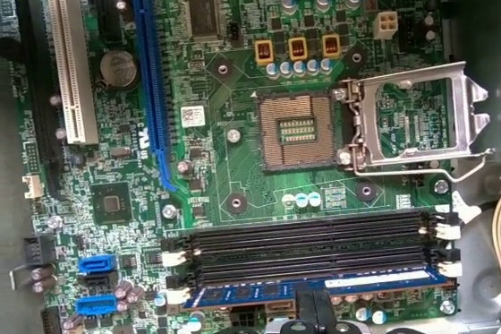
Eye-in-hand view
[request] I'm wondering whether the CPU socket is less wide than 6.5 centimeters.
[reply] Yes.
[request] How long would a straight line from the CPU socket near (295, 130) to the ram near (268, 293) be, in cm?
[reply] 9.0 centimeters.
